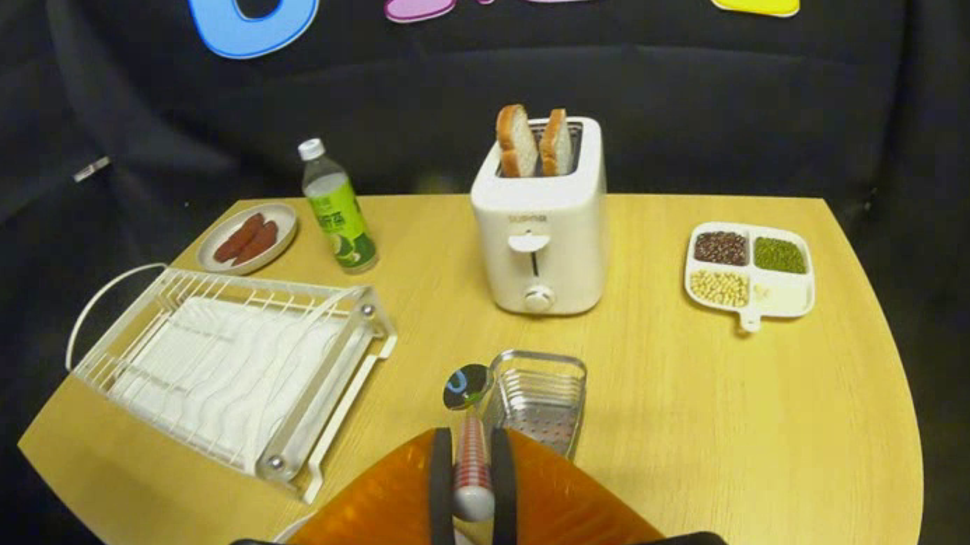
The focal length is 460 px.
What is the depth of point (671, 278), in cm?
50.2
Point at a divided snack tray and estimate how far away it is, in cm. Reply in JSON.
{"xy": [778, 290], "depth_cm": 42.9}
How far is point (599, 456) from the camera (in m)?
0.34
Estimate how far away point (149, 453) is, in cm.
40.1
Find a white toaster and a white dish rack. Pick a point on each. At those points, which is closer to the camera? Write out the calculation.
White toaster: at (542, 216), depth ≈ 40.5 cm
White dish rack: at (237, 356), depth ≈ 50.9 cm
Comparison: 40.5 < 50.9
Answer: white toaster
